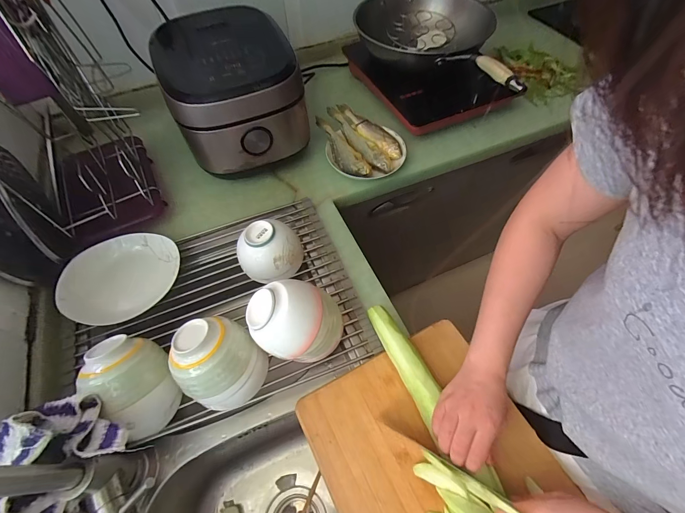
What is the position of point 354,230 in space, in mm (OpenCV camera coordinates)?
(32, -68, 835)

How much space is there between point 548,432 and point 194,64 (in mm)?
783

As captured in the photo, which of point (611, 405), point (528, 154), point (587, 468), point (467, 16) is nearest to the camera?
point (611, 405)

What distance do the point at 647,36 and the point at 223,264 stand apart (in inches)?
76.06

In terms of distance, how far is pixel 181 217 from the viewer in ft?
2.189

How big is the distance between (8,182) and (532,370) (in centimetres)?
82.3

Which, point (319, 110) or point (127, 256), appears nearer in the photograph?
point (127, 256)

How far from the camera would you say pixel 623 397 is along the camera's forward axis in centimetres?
25.6

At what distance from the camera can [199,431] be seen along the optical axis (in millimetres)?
478

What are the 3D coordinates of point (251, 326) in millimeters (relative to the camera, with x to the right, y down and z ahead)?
(-122, 94, 427)

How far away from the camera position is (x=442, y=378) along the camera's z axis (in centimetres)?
46.8

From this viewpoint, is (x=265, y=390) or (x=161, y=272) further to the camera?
(x=161, y=272)

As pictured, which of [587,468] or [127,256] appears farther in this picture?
[127,256]

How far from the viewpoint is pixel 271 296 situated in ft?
1.417

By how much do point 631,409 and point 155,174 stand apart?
34.89 inches

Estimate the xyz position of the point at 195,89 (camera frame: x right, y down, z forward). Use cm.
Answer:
(-24.9, -28.3, 54.3)

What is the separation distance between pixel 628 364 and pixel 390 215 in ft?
2.106

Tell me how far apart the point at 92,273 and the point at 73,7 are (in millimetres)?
564

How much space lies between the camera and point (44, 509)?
348 mm

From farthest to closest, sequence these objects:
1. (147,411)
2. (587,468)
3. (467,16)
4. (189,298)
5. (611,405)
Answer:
(467,16) > (189,298) > (147,411) > (587,468) > (611,405)

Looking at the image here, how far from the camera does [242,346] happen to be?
0.447 m

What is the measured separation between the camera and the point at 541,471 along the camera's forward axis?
411 millimetres

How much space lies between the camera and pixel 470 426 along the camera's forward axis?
36.1cm
